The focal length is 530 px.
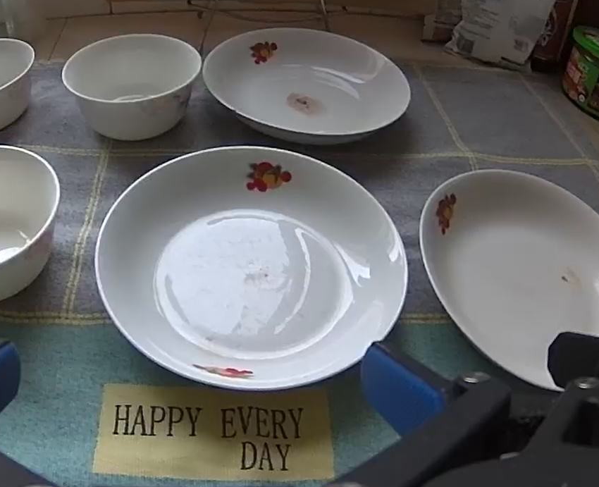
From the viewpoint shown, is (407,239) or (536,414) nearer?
(536,414)

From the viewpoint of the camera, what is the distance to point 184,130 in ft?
1.374

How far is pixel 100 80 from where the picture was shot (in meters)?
0.409

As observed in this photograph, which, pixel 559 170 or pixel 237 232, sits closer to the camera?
pixel 237 232

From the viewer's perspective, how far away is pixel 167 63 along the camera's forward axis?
0.424 metres

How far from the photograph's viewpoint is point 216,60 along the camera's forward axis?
17.82 inches

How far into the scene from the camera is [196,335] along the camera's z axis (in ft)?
0.945

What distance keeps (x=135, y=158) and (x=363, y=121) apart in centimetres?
19.6

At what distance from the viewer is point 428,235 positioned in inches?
13.25

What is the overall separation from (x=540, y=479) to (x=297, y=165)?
313 millimetres

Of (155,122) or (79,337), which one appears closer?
(79,337)

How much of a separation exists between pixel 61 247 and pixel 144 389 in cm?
11.9

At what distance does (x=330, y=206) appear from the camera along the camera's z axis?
0.356 m

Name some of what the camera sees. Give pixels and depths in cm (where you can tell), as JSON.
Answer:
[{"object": "far-middle bowl", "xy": [132, 94]}, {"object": "towel", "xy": [516, 114], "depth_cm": 51.0}]

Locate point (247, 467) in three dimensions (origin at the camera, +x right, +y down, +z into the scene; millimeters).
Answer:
(-22, 113, 247)

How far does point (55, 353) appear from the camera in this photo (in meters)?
0.271

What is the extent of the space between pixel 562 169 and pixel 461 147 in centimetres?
10.8

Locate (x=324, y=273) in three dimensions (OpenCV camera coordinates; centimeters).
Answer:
(1.6, 1.9, 33.3)
